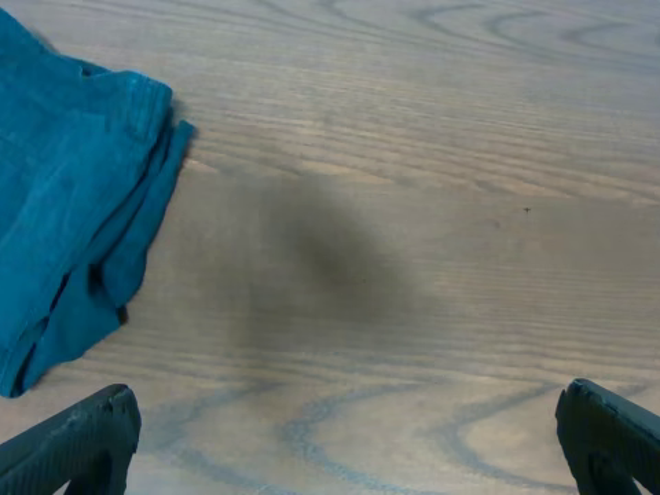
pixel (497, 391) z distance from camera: 34.1 cm
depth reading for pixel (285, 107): 44.6 cm
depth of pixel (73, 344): 31.2 cm
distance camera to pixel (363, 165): 42.4 cm
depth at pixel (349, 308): 35.9 cm
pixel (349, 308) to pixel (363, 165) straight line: 14.3 cm
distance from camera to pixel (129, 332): 33.5 cm
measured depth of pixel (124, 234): 35.0 cm
